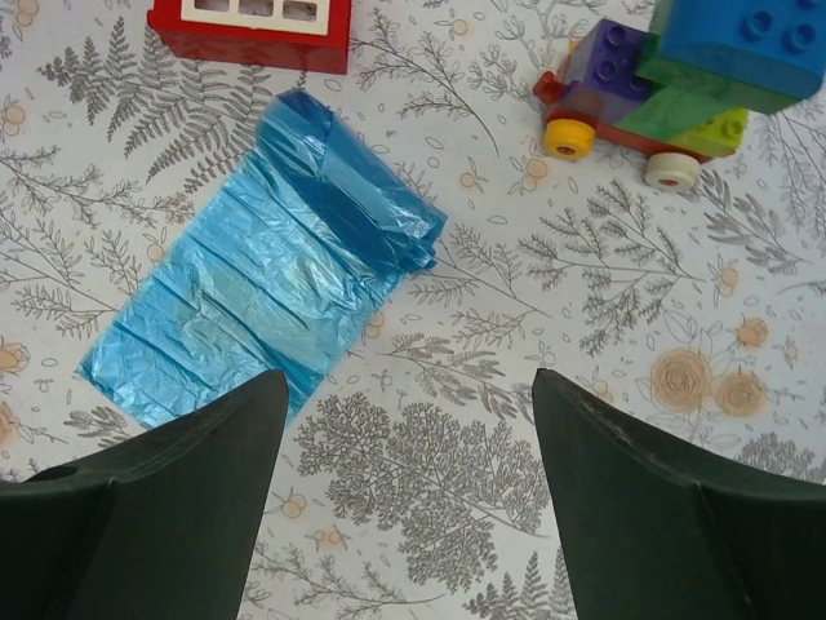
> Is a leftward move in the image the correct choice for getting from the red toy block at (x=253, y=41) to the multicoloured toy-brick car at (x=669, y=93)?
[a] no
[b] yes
[a] no
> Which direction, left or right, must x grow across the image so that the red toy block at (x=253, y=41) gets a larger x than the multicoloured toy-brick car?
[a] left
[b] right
[a] left
